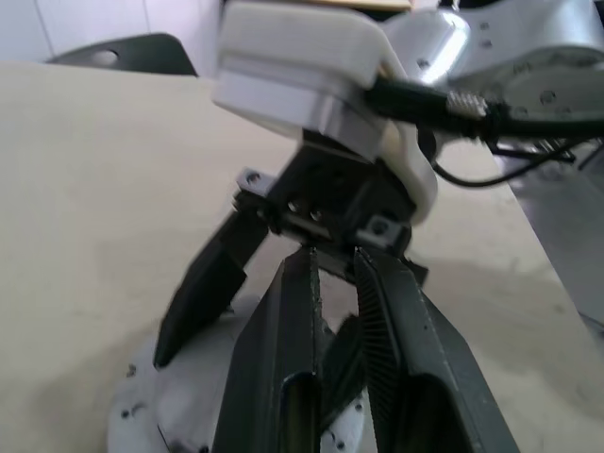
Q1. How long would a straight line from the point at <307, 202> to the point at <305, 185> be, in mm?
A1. About 7 mm.

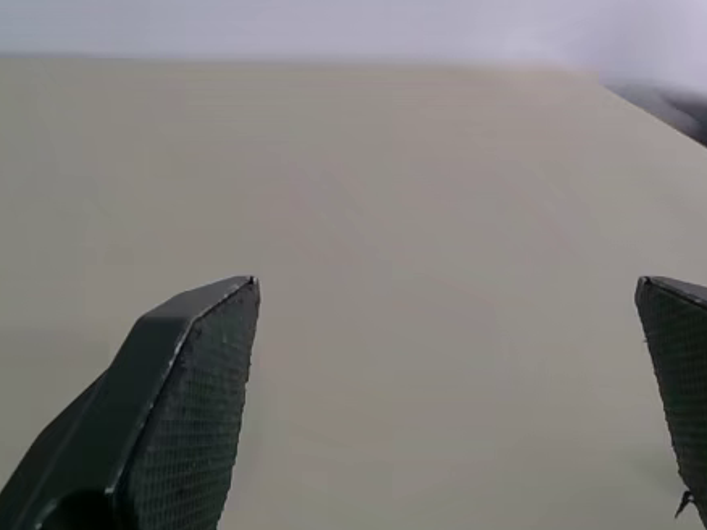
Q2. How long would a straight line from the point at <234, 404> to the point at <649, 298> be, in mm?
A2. About 67 mm.

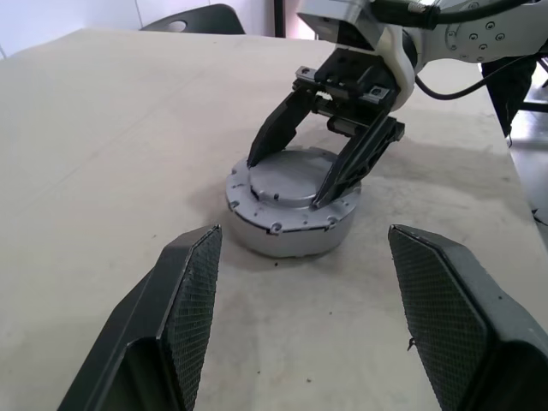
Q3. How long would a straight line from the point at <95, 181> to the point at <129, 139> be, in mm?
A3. About 75 mm.

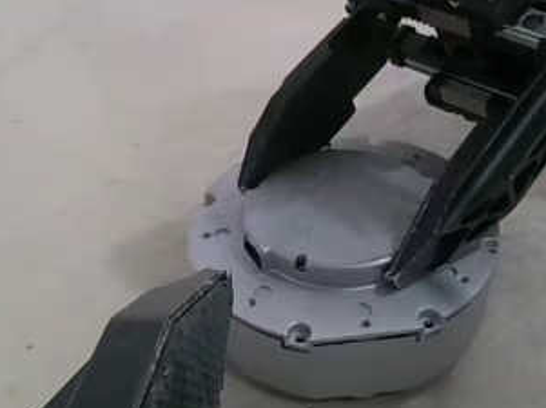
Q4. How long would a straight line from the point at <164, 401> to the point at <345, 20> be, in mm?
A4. About 193 mm.

